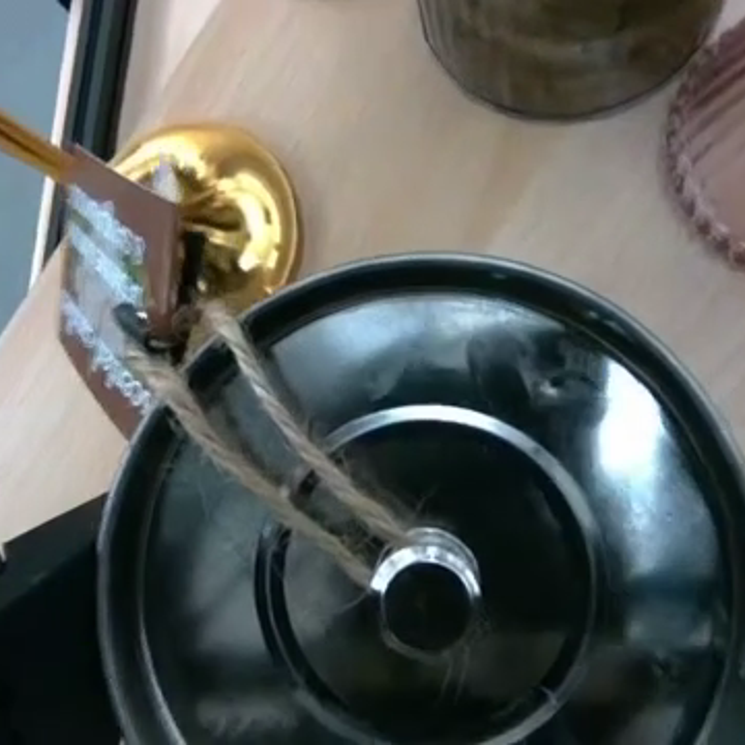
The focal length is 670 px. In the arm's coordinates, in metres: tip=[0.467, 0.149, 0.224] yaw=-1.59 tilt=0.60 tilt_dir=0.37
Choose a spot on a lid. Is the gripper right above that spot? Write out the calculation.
Lid: pixel (568, 617)
Where the gripper would land: (425, 495)
Offset right in the picture ≈ 0.020 m
Offset up in the picture ≈ -0.014 m
Picture right, in the arm's axes = (cos(yaw), sin(yaw)) = (cos(-1.59), sin(-1.59)) = (-0.019, -1.000)
Picture up, in the arm's axes = (-sin(yaw), cos(yaw)) = (1.000, -0.019)
Move = offset right × picture right + offset up × picture up = 0.020 × (-0.019, -1.000) + (-0.014) × (1.000, -0.019) = (-0.014, -0.020) m
Target = tip + move = (0.467, 0.149) + (-0.014, -0.020) = (0.453, 0.129) m
Length of the move = √((-0.014)² + (-0.020)²) = 0.024 m
Lined up (within 0.02 m)? 0.024 ≥ 0.02, so no
